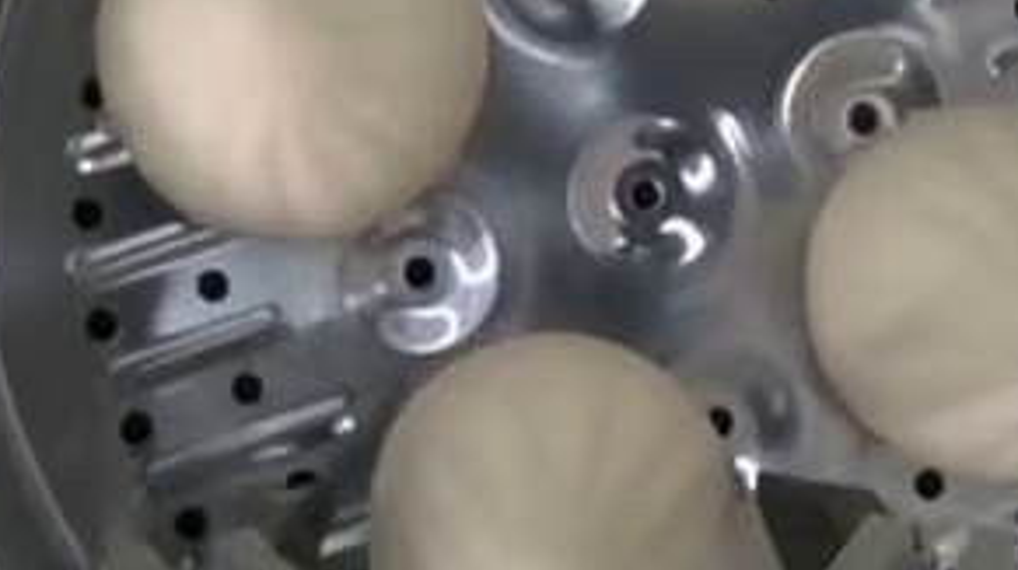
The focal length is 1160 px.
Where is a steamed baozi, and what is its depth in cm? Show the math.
Position in the image: (557, 487)
Edges: (376, 474), (733, 467)
Size in the image = √((733 - 376)² + (474 - 467)²) = 357 px
Real size ≈ 7.4 cm
Distance from the camera = focal length × real size / size in the image = 1160 × 7.4 / 357 = 24.0 cm
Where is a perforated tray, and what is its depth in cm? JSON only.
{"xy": [652, 173], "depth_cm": 25.0}
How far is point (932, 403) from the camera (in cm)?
21.9
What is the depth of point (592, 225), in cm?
24.9
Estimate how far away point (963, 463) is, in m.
0.223
